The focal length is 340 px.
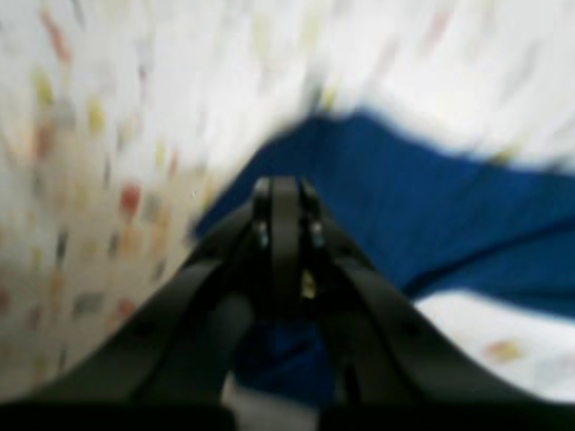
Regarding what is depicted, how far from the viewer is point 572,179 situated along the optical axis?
145 mm

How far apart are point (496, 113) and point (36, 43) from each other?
0.812 feet

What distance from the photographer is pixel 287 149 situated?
6.65 inches

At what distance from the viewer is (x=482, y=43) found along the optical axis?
151 millimetres

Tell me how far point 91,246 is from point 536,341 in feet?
0.748

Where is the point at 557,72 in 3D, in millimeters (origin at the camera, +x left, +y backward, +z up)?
(-115, -145, 61)

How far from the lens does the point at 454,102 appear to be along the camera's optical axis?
0.504 feet

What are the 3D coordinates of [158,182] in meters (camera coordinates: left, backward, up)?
(0.070, -0.182, 0.018)

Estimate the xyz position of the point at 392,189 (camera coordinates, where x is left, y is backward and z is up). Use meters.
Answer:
(-0.049, -0.160, 0.012)

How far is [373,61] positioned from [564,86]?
0.265 feet

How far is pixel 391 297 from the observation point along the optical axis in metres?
0.070

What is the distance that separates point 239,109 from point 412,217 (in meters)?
0.101

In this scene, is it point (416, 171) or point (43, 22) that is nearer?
point (416, 171)

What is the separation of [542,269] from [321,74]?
0.435 ft

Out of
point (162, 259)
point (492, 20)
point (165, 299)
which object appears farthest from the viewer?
point (162, 259)

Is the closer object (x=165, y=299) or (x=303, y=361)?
(x=165, y=299)

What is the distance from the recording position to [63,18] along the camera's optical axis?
0.190m

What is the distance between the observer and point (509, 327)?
0.150 m

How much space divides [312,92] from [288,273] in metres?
0.104

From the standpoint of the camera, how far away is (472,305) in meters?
0.153

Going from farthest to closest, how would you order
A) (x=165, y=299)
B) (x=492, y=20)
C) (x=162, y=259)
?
(x=162, y=259) → (x=492, y=20) → (x=165, y=299)

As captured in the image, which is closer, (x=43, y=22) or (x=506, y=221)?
(x=506, y=221)

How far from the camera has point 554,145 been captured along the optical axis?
0.146 meters
